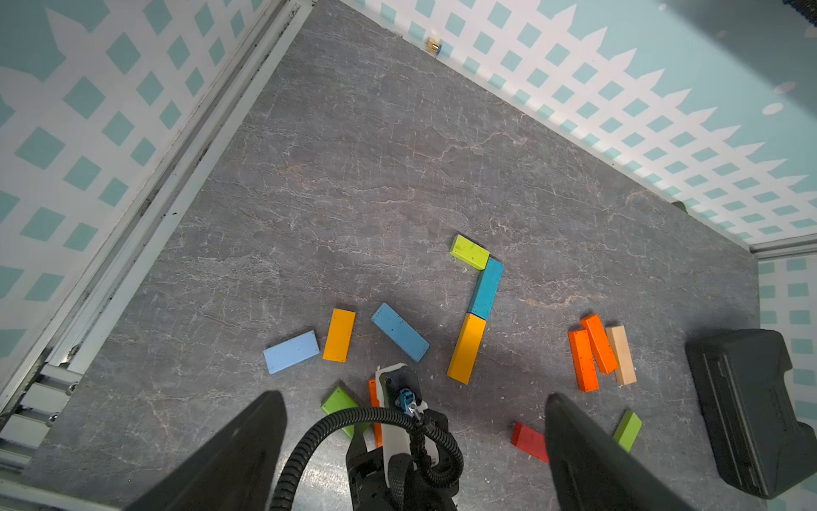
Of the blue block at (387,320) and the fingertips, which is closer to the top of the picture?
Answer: The blue block at (387,320).
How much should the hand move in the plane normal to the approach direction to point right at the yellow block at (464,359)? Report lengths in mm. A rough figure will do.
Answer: Right: 75 millimeters, then down: 232 millimeters.
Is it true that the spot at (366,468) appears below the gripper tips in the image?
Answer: Yes.
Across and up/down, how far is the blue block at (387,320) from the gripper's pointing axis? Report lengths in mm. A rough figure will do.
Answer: Left: 34 millimeters, then down: 172 millimeters.
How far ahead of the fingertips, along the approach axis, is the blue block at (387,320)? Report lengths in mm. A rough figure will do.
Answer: 246 millimeters.
